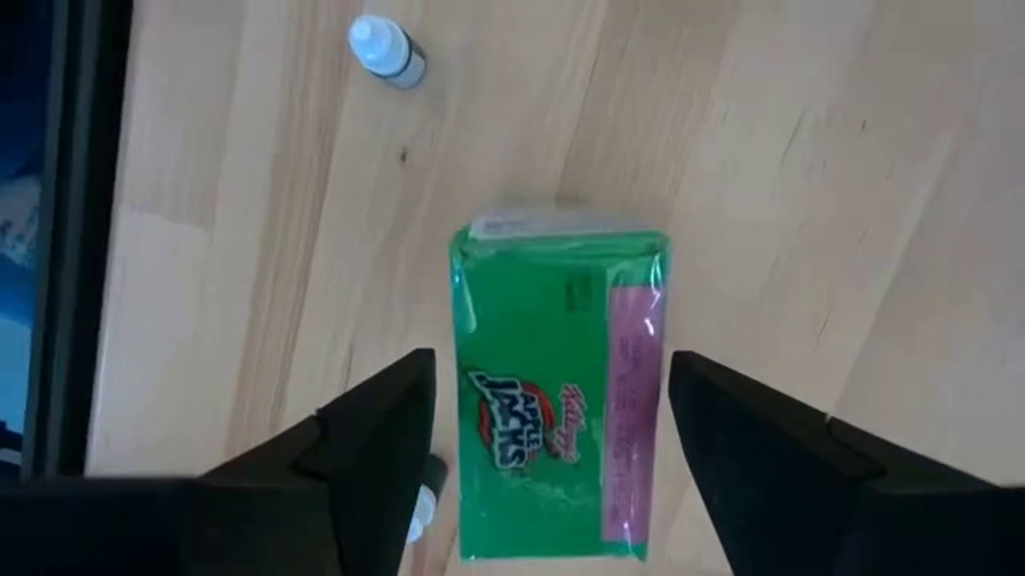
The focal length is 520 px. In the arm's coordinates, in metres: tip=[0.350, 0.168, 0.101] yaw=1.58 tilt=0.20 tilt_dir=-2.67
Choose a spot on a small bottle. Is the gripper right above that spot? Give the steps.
Small bottle: pixel (389, 55)
Where the gripper would land: (560, 374)
Offset right in the picture ~ -0.058 m
Offset up in the picture ~ 0.083 m
Picture right, in the arm's axes = (cos(yaw), sin(yaw)) = (cos(1.58), sin(1.58)) = (-0.009, 1.000)
Picture up, in the arm's axes = (-sin(yaw), cos(yaw)) = (-1.000, -0.009)
Move = offset right * picture right + offset up * picture up = -0.058 * (-0.009, 1.000) + 0.083 * (-1.000, -0.009) = (-0.082, -0.059) m
Target = tip + move = (0.350, 0.168) + (-0.082, -0.059) = (0.268, 0.109) m
Length of the move = sqrt((-0.082)**2 + (-0.059)**2) = 0.101 m
Lined up (within 0.02 m)? 0.101 >= 0.02, so no
